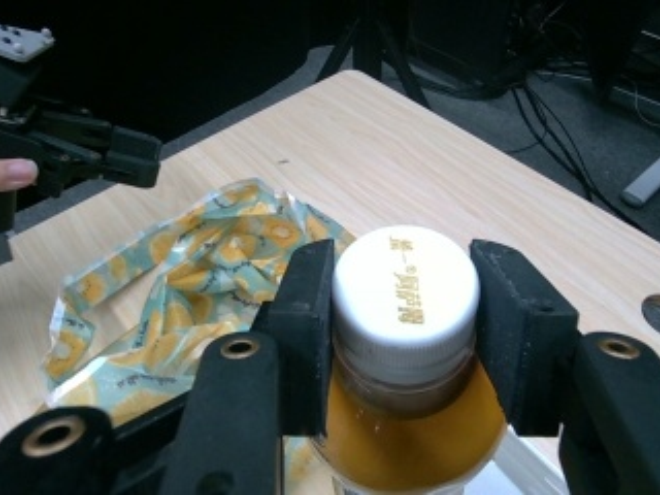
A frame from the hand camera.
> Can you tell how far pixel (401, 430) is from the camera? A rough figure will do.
84 mm.
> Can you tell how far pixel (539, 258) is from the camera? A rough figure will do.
462 mm.
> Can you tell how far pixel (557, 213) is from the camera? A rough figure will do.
500 mm.
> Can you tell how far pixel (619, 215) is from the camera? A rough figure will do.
1277 mm.
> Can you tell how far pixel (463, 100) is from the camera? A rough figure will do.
1676 mm.
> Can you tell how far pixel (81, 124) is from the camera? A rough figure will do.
378 mm.
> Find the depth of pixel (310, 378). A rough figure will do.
72 mm.
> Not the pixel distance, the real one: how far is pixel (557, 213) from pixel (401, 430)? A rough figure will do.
491 mm.
